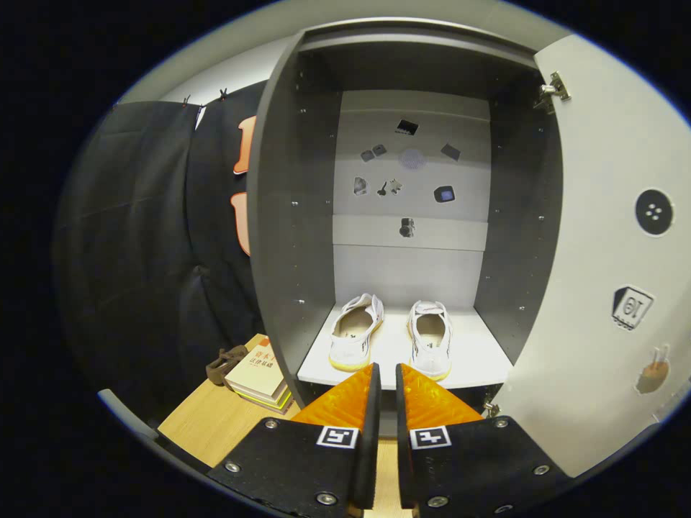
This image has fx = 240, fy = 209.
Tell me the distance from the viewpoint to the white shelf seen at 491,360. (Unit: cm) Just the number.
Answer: 30.1
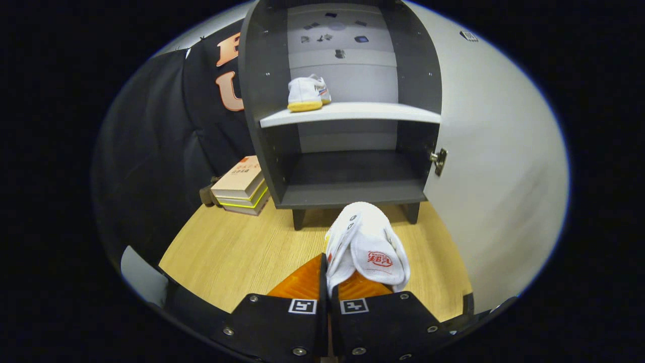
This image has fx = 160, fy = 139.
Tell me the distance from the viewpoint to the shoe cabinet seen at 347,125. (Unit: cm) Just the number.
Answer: 50.9
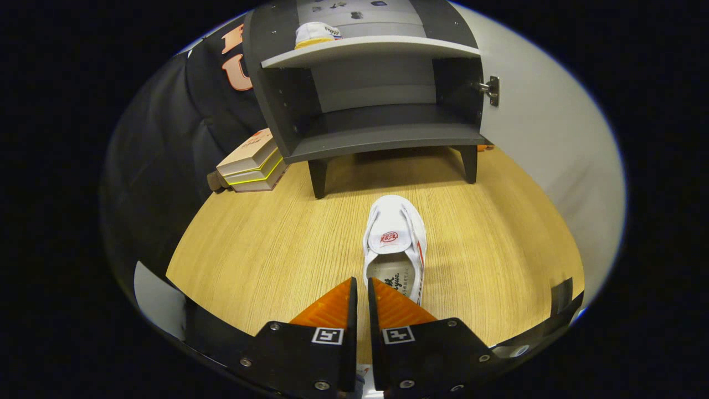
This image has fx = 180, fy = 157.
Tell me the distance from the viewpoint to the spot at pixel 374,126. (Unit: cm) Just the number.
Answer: 30.1
